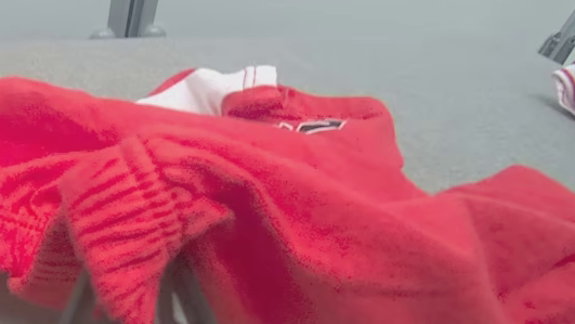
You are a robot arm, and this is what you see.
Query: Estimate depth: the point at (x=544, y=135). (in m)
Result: The depth is 0.452 m.
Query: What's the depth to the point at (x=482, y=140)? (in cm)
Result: Somewhere near 40.9 cm.
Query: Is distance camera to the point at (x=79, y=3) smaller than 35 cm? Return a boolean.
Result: False
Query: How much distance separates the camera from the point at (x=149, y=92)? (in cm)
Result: Close to 32.5 cm.
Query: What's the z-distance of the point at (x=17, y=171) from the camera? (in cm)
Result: Approximately 14.6 cm.
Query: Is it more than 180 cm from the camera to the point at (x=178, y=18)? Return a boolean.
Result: False
